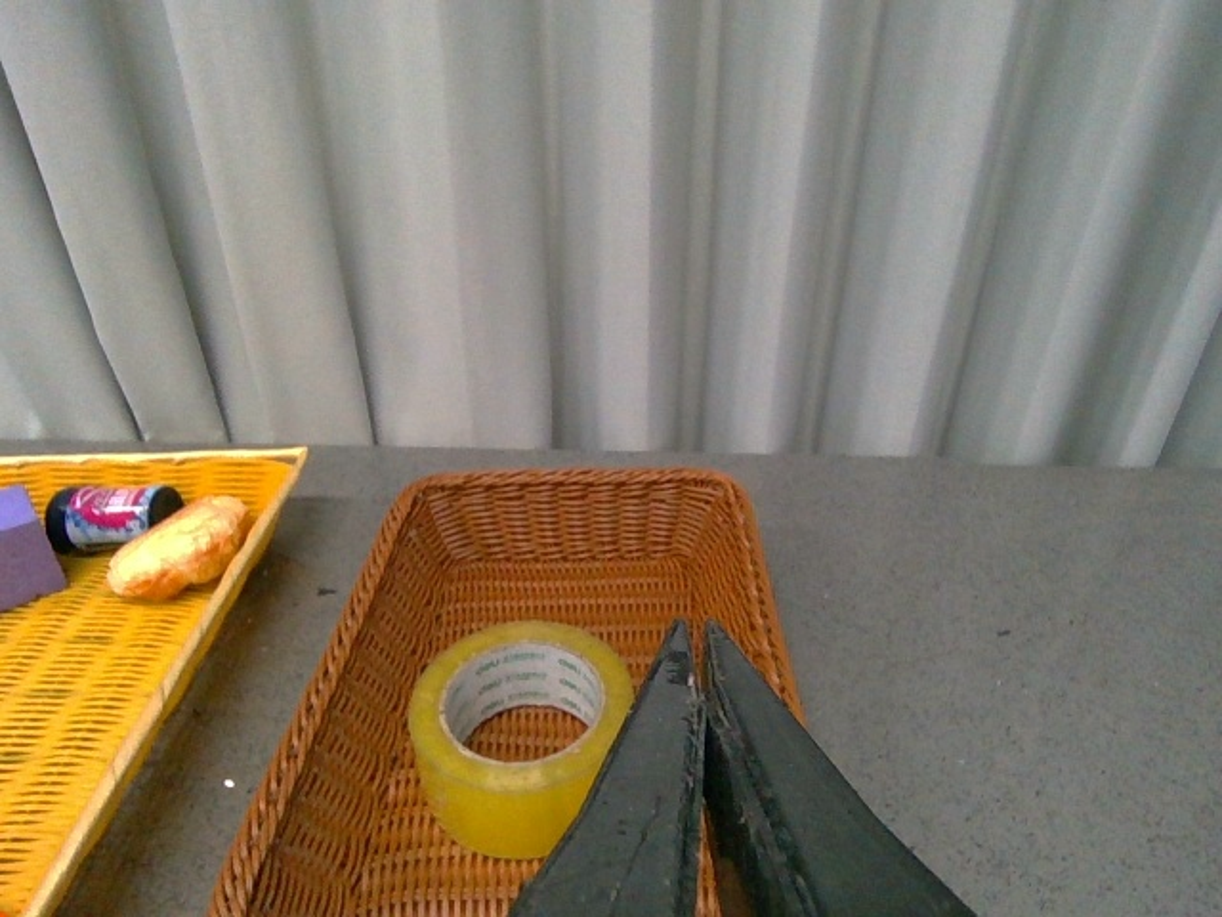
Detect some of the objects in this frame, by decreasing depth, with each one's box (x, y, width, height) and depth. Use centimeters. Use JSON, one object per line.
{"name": "gray curtain", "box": [0, 0, 1222, 466], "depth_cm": 60.2}
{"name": "purple block", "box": [0, 485, 67, 126], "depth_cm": 51.3}
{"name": "orange bread roll", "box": [107, 497, 143, 103], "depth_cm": 50.2}
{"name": "yellow tray", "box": [0, 447, 307, 470], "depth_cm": 46.2}
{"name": "brown tray", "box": [210, 470, 590, 447], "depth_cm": 35.1}
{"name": "yellow tape roll", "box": [409, 621, 225, 237], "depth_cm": 33.0}

